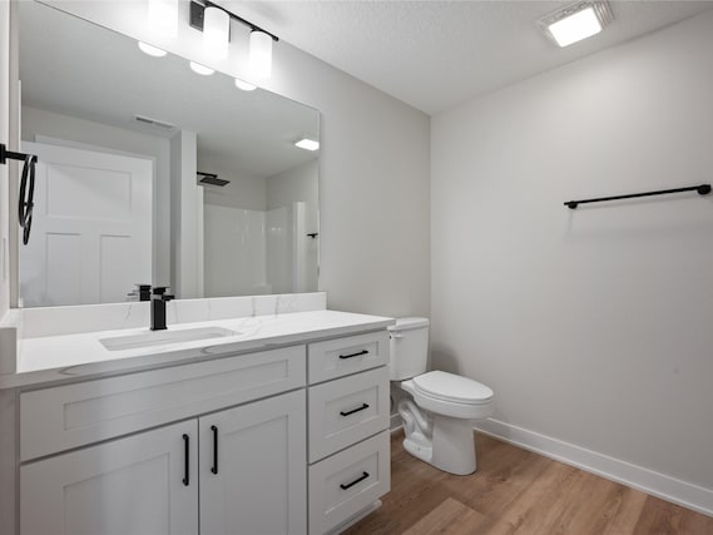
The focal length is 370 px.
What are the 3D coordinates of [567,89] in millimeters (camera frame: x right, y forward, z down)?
(1199, 2052, -1010)

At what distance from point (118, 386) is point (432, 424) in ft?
5.37

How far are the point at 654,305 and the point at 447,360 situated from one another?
50.8 inches

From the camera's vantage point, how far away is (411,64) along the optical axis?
2.09 meters

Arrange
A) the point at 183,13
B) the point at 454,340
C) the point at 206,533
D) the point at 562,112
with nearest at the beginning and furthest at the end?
1. the point at 206,533
2. the point at 183,13
3. the point at 562,112
4. the point at 454,340

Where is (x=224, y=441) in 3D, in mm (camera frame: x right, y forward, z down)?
(-394, 1135, 525)

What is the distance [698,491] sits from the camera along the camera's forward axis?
1629 mm

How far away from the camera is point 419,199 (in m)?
2.66

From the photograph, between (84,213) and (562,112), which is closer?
(84,213)

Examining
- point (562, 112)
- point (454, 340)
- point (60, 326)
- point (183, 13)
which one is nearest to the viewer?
point (60, 326)

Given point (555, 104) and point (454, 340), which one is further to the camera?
point (454, 340)

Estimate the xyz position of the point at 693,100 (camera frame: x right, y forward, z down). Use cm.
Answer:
(157, 165, -77)

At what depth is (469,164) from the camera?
252cm

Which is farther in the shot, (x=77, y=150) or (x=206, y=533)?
(x=77, y=150)

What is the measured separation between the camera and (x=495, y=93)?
93.6 inches

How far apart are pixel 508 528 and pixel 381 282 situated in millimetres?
1398

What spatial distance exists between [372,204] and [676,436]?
1.97 metres

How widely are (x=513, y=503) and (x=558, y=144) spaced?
190cm

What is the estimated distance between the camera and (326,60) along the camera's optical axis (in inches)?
82.1

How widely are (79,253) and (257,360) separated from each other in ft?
2.53

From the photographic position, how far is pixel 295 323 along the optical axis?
154cm

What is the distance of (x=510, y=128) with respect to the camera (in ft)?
7.56

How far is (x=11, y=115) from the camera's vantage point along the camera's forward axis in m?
1.22
